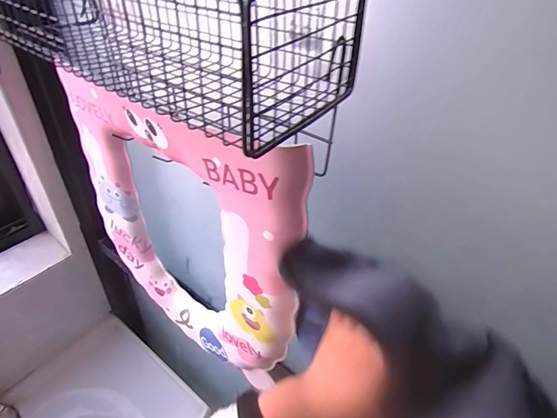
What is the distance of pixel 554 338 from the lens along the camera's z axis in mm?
450

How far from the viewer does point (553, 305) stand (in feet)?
1.510

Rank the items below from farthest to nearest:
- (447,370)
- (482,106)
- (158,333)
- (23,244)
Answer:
(158,333) → (23,244) → (482,106) → (447,370)

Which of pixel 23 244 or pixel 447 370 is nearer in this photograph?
pixel 447 370

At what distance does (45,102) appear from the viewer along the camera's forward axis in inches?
19.60

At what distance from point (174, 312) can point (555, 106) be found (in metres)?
0.634

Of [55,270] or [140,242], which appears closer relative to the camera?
[140,242]

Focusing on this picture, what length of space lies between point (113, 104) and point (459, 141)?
479mm

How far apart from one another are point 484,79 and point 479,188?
161 millimetres

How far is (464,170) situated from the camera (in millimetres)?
537

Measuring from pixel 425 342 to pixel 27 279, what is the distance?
0.671 m

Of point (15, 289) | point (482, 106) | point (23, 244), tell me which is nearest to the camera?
point (482, 106)

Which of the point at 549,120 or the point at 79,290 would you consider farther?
the point at 79,290

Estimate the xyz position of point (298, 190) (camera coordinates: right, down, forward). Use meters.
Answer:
(0.015, -0.014, 0.268)

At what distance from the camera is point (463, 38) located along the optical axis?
0.531 metres

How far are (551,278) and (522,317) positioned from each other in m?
0.065

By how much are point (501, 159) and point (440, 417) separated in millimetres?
419

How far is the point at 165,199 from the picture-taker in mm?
477

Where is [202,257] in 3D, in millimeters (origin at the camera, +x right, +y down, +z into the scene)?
(-114, 72, 527)

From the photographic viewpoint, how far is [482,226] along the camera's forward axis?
52.6 cm

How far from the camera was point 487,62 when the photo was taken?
1.697 feet

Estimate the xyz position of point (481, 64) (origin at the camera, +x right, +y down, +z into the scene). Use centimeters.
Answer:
(30.0, -21.4, 51.9)

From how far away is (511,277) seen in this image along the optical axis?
49.8cm
